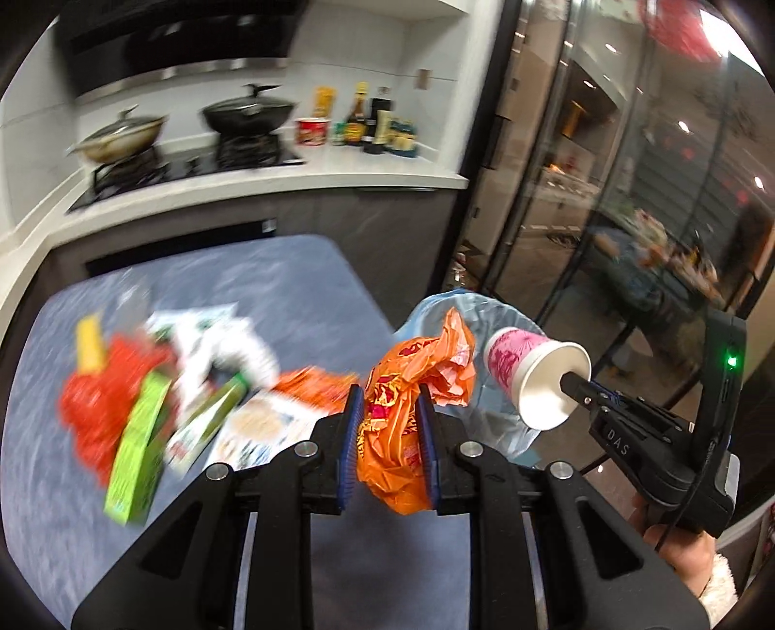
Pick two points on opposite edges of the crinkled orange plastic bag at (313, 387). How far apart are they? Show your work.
Actual size: about 3.7 cm
Endpoints: (307, 404), (322, 369)
Size in the image = sqrt((322 - 307)^2 + (404 - 369)^2) = 38 px
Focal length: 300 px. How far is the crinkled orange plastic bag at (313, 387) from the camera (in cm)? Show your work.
Depth = focal length * actual size / size in the image = 300 * 3.7 / 38 = 29.2 cm
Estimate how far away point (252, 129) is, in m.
0.70
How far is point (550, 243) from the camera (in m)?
0.81
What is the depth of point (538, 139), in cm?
68.9
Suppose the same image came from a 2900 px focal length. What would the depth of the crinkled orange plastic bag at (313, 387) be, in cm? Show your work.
Depth = focal length * actual size / size in the image = 2900 * 3.7 / 38 = 282.4 cm
